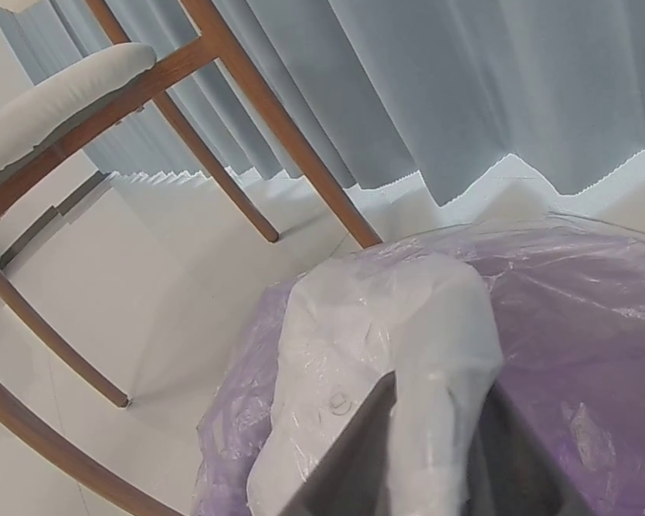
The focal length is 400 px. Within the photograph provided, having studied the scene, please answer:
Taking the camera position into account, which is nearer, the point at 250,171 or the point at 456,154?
the point at 456,154

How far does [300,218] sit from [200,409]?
1.310 feet

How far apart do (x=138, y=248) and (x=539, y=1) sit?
4.389 ft

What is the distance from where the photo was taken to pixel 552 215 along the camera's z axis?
1.538 feet

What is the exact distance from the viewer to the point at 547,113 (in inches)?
15.07

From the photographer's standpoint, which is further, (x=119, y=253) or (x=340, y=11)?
(x=119, y=253)

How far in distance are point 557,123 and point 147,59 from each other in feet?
1.501

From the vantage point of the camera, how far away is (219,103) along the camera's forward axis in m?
0.840

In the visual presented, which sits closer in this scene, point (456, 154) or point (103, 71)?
point (103, 71)

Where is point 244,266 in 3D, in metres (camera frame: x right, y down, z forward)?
(-0.161, 0.020, 0.859)

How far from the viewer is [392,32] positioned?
0.423 metres

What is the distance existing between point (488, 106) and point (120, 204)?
1878 mm

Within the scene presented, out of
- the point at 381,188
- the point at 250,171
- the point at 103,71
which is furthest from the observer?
the point at 250,171

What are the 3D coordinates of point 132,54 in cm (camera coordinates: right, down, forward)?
(-19.2, -18.1, 35.1)

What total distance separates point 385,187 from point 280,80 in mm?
274

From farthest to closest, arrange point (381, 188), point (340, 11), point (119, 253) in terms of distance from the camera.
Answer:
point (119, 253) → point (381, 188) → point (340, 11)

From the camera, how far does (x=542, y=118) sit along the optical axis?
393 millimetres

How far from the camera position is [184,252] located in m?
1.090

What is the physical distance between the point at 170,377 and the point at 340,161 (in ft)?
1.697

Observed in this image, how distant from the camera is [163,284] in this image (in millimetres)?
1036

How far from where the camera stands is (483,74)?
1.536 feet

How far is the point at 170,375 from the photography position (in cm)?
78.0

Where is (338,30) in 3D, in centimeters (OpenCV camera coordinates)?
(1.1, -33.5, 54.2)
